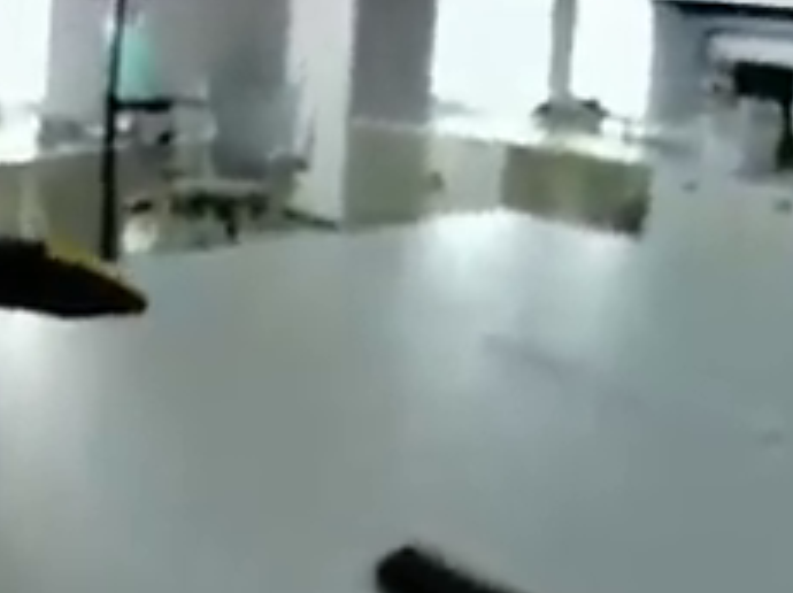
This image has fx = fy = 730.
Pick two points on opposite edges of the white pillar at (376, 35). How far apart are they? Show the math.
Physical size ≈ 83.4 cm
Endpoints: (290, 30), (431, 39)
Apparent size = √((431 − 290)² + (39 − 30)²) = 141 px
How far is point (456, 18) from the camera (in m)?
4.433
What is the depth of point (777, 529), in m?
0.404
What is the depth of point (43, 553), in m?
0.318
